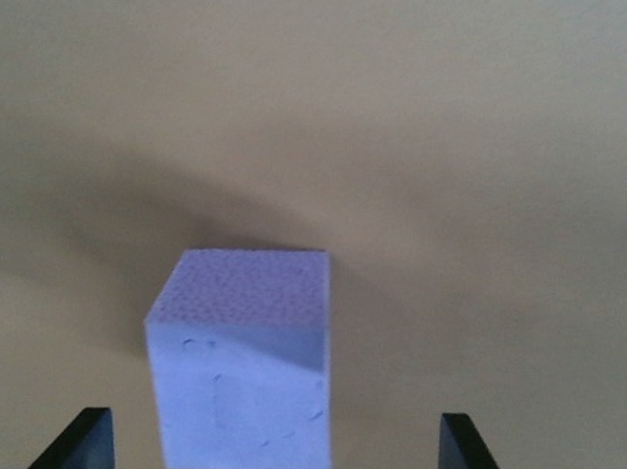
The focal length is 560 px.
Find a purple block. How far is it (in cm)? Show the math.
Position in the image: (239, 318)
Edges: (151, 362), (328, 360)
Size in pixels = sqrt((328 - 151)^2 + (362 - 360)^2) = 177 px
Actual size ≈ 5.6 cm
Depth = focal length * actual size / size in pixels = 560 * 5.6 / 177 = 17.7 cm
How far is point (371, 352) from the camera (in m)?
0.253
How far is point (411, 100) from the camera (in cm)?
19.7
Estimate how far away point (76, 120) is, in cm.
20.1
